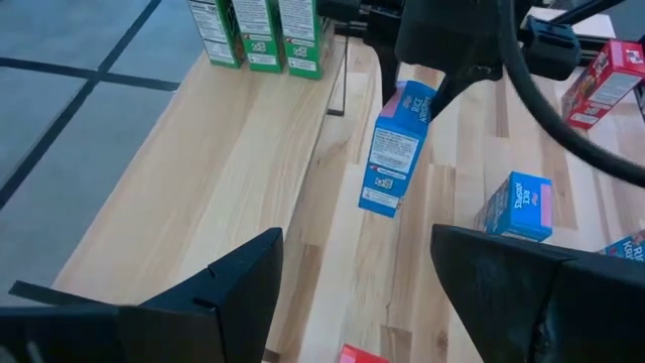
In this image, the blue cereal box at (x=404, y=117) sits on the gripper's right.
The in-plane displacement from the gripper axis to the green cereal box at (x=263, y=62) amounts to 91 millimeters left and 61 millimeters up.
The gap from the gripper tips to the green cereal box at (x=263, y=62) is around 367 millimeters.
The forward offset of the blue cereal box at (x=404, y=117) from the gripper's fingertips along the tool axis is 180 millimeters.
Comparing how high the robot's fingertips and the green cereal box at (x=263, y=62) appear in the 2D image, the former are lower.
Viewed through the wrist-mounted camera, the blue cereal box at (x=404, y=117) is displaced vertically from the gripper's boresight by 15 millimeters up.
